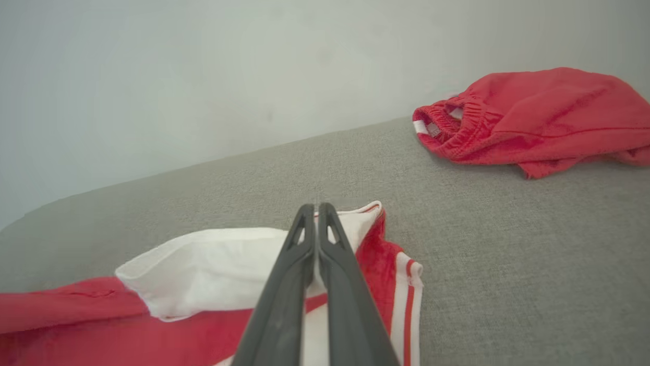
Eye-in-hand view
Work out how far the point at 491,262 is from the camera's viewpoint. In meters, please.
0.158
Which of the point at 477,168 and the point at 46,33 is at the front, depth-wise?
point at 477,168
how far is it the point at 204,168 to the point at 491,262
In meters, please.
0.371
Which one's nearer, the point at 433,356 or the point at 204,168?
point at 433,356
Measure the point at 477,168 to the point at 46,33, straight line. In meters, please.
0.775
